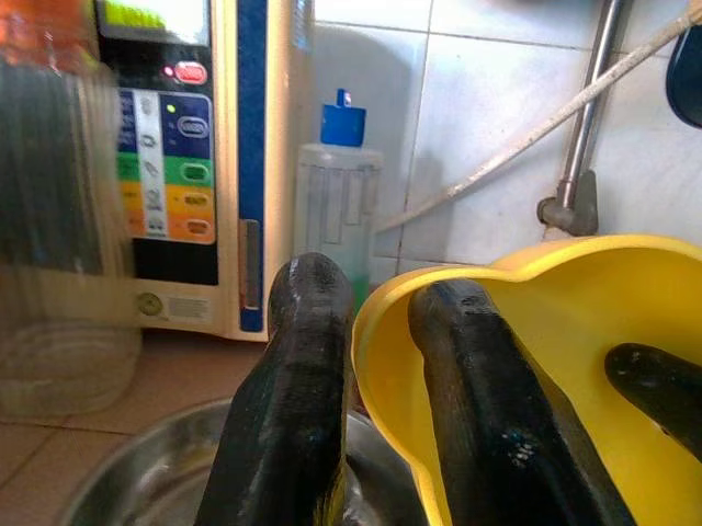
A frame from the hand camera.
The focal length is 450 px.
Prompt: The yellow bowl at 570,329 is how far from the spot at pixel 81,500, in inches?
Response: Straight line: 8.4 in.

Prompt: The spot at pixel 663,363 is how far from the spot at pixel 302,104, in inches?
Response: Straight line: 10.5 in.

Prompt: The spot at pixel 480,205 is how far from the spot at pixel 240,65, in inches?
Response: Straight line: 12.3 in.

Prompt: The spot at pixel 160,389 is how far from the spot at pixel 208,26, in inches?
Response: Straight line: 9.7 in.

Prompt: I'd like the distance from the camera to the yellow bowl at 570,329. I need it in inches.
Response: 6.0 in or so.

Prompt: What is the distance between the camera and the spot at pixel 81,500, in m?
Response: 0.191 m from the camera.

